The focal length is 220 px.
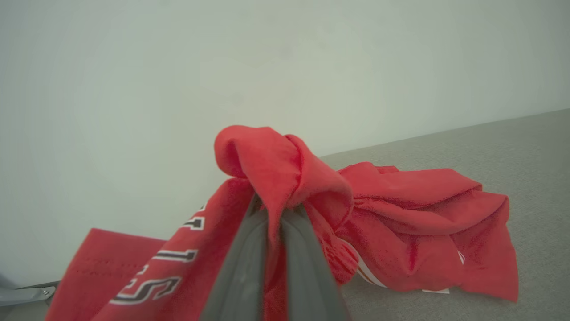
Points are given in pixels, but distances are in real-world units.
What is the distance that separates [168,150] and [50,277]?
2.199 ft

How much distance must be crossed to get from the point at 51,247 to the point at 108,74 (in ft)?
1.940

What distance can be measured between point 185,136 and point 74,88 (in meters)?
0.240

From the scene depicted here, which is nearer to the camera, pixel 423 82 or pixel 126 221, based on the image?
pixel 423 82

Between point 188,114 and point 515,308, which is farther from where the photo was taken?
point 188,114

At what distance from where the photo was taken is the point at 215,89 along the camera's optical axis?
1.553 ft

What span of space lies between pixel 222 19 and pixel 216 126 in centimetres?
21.4

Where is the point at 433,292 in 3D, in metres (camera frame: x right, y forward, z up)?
(0.139, 0.200, -0.110)

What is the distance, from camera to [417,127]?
574mm

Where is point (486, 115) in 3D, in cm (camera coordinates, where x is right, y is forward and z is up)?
(54.9, 57.7, 16.7)

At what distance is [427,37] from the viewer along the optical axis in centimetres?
46.5

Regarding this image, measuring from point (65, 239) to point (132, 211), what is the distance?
24.8cm

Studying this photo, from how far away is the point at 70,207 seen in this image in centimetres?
56.8

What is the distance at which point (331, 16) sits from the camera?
0.431m

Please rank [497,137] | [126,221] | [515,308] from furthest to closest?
[126,221]
[497,137]
[515,308]

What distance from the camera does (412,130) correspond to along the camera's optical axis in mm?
578

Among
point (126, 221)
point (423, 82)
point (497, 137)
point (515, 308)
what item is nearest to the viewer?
point (515, 308)

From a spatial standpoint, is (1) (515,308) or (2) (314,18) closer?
(1) (515,308)

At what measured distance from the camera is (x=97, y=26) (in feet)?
1.282

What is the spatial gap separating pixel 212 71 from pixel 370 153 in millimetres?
373

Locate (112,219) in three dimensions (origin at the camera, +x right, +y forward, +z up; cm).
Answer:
(-49.6, 60.2, -12.3)

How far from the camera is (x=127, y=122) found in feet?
1.590

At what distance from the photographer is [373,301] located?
0.686 feet
